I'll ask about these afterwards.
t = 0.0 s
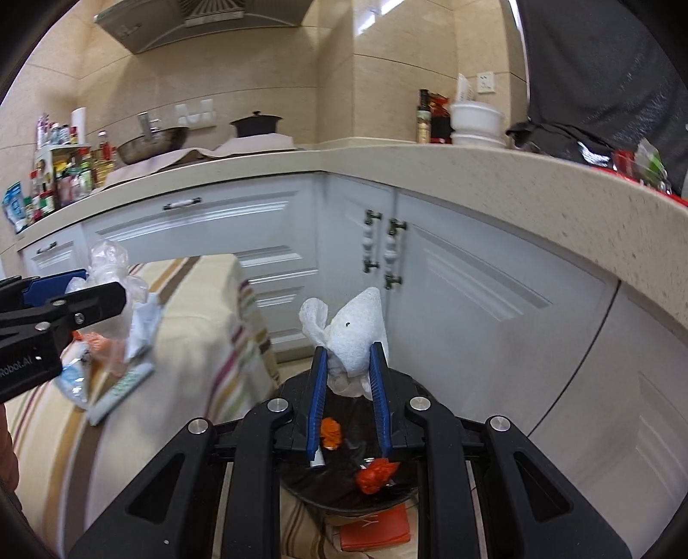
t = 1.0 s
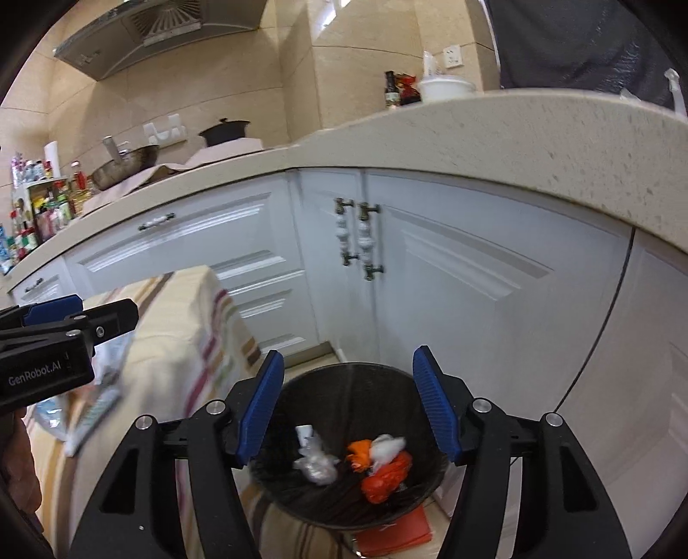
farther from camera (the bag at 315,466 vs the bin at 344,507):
the bag
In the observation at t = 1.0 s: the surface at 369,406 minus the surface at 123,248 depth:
-14.5 centimeters
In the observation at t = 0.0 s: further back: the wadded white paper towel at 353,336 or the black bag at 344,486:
the black bag
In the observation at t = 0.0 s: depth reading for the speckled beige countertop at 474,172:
20.3 centimeters
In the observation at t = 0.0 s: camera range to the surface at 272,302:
86.1 centimeters
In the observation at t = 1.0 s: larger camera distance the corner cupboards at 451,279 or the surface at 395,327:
the surface at 395,327
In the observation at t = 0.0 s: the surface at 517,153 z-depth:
15.0 centimeters
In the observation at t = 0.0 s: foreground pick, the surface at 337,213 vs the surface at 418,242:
the surface at 418,242
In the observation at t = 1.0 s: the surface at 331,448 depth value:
37.3 centimeters
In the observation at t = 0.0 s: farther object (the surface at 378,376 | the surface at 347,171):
the surface at 347,171
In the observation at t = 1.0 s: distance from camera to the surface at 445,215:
23.4 centimeters
